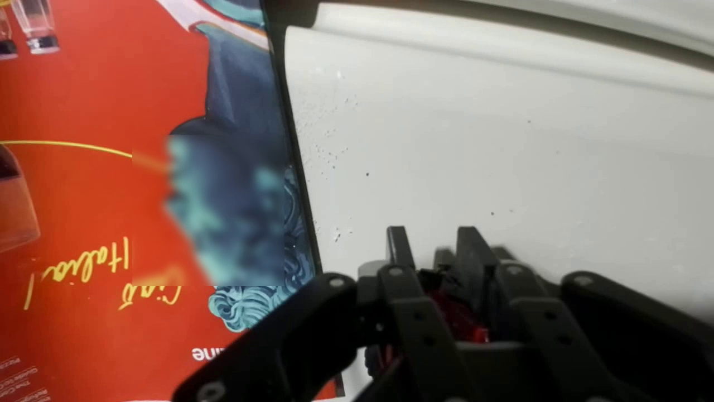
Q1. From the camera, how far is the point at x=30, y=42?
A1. Maybe 8.3 inches.

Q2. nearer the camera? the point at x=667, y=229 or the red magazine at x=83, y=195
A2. The point at x=667, y=229 is the nearer one.

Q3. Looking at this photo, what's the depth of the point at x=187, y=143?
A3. 8.7 inches or so.

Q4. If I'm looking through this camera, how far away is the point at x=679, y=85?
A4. Its depth is about 7.8 inches.

